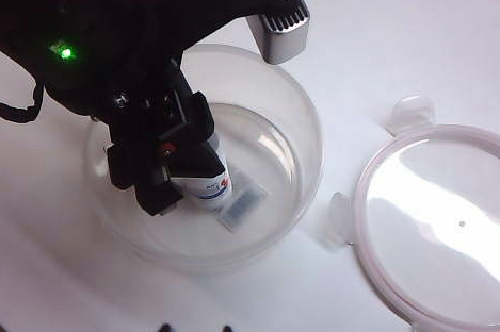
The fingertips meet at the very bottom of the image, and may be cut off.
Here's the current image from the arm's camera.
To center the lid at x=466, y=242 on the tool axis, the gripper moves 16.6 cm to the right and 16.1 cm down.
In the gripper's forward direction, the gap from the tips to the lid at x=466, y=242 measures 19.7 cm.
